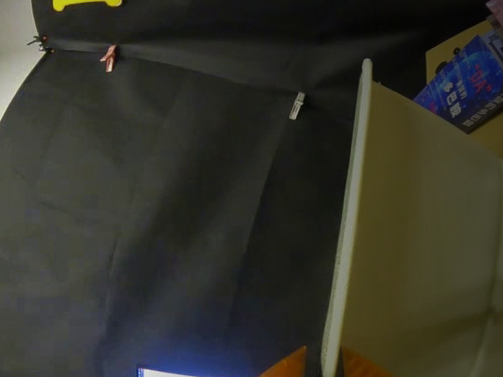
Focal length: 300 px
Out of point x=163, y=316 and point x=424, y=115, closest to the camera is point x=424, y=115.
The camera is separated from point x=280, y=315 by 0.801 meters.
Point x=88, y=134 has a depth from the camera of 0.853 meters.
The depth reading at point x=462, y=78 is 0.440 meters.
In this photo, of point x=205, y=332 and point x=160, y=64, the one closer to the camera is point x=205, y=332.
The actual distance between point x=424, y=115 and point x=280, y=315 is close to 0.785 meters.
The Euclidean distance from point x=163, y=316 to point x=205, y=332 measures 0.128 meters.
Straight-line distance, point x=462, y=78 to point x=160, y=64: 0.919 meters.
